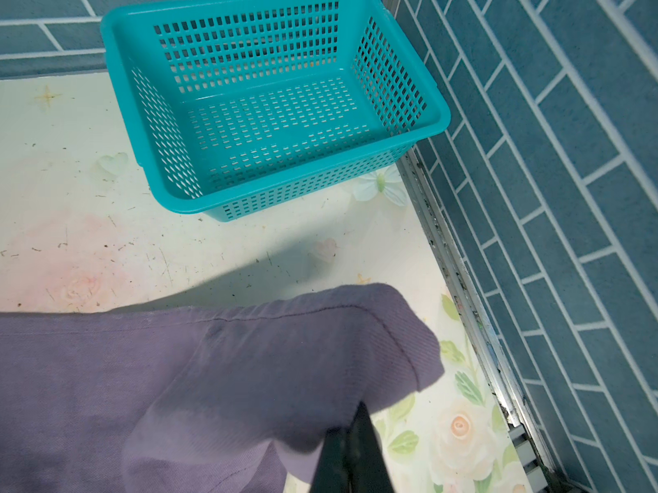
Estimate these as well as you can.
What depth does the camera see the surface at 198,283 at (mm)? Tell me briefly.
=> The surface at 198,283 appears at a camera distance of 350 mm.
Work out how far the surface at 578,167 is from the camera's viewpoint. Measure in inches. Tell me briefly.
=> The surface at 578,167 has a depth from the camera of 10.2 in.
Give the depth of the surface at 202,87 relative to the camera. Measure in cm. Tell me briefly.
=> Measured from the camera, the surface at 202,87 is 43.0 cm away.
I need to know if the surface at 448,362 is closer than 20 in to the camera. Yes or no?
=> yes
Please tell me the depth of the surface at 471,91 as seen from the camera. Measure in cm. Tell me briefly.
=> The range from the camera to the surface at 471,91 is 36.5 cm.
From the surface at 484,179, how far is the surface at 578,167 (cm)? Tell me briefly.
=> Between the surface at 484,179 and the surface at 578,167, the distance is 12.1 cm.
